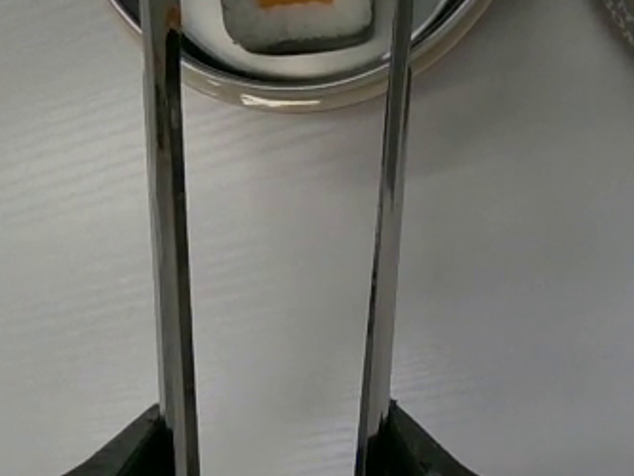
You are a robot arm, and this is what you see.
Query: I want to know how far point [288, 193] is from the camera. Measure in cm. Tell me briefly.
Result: In this image, the depth of point [288, 193] is roughly 24.2 cm.
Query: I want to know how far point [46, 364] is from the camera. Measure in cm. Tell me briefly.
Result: In this image, the depth of point [46, 364] is roughly 25.3 cm.
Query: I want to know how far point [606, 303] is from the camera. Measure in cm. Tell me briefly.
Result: In this image, the depth of point [606, 303] is roughly 24.1 cm.
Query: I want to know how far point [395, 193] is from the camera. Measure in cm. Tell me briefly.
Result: In this image, the depth of point [395, 193] is roughly 23.8 cm.
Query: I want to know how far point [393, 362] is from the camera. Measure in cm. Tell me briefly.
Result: In this image, the depth of point [393, 362] is roughly 24.6 cm.
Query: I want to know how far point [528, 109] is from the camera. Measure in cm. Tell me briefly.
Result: In this image, the depth of point [528, 109] is roughly 23.5 cm.
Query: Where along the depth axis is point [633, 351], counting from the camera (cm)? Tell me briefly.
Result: Point [633, 351] is at a depth of 24.2 cm.
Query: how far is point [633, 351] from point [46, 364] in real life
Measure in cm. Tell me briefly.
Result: distance from point [46, 364] to point [633, 351] is roughly 19.7 cm
